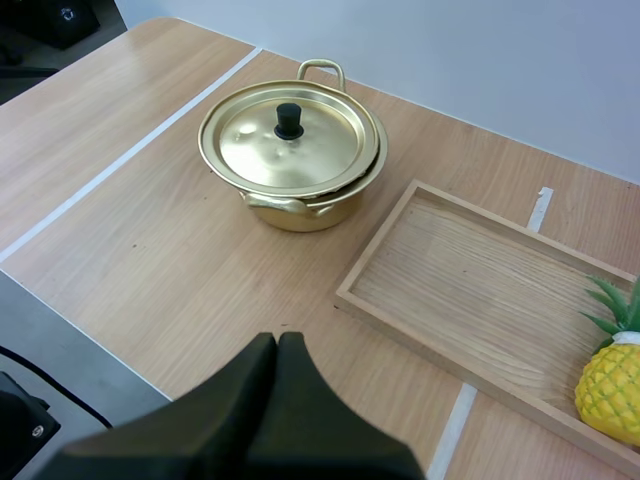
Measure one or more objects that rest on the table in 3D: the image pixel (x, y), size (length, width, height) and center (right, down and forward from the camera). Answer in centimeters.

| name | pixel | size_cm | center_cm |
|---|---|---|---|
| gold metal pot | [325, 211] | [13.6, 4.5, 8.7] | [0.1, -3.3, 36.6] |

